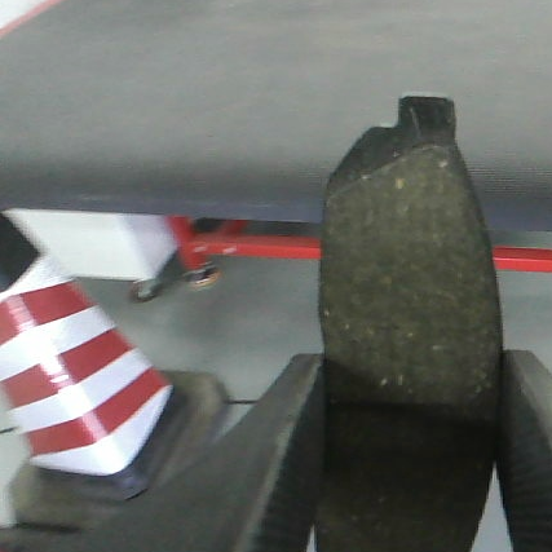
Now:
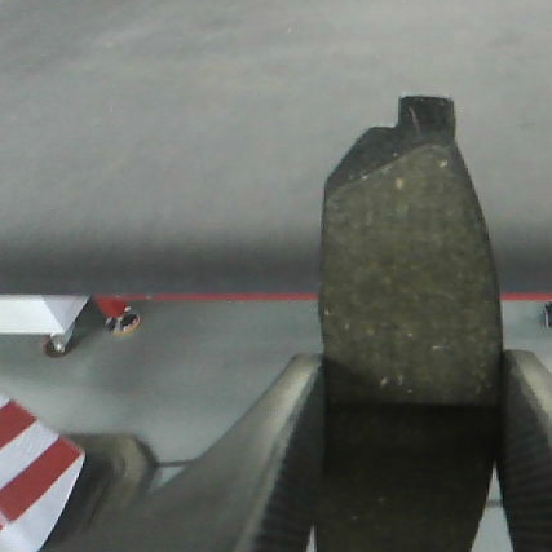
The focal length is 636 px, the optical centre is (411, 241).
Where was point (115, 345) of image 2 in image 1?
[196, 295]
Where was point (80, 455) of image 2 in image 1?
[168, 385]
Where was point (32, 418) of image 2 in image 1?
[128, 347]
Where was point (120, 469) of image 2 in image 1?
[197, 404]
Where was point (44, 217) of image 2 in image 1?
[186, 146]
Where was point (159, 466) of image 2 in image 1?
[232, 403]
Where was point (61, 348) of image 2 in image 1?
[146, 294]
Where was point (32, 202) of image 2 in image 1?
[176, 132]
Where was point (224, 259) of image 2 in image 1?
hidden
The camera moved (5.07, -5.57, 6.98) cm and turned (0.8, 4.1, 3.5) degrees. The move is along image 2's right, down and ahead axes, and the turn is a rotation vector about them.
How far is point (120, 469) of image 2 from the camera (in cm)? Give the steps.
In image 1: (197, 404)
Lens distortion: small
Without the rotation = (197, 404) rotated by (-0.8, -4.1, -3.5) degrees = (155, 433)
Shift in y = 433 − 469 = -36 px
Pixels from centre = 433 − 241 = 192 px
Depth = (focal length × move down − pixels from centre × move ahead) / shift = (636 × (-5.57) − 192 × 6.98) / (-36) = (-3542.52 − 1340.16) / (-36) = -4882.68 / (-36) = 135.6 cm
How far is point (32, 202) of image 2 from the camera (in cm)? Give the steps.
In image 1: (176, 132)
Lens distortion: small
Without the rotation = (176, 132) rotated by (-0.8, -4.1, -3.5) degrees = (117, 154)
Shift in x = 117 − 32 = 85 px
Pixels from centre = 117 − 411 = -294 px
Depth = (focal length × move right − pixels from centre × move ahead) / shift = (636 × 5.07 − (-294) × 6.98) / 85 = (3224.52 − (-2052.12)) / 85 = 5276.64 / 85 = 62.1 cm
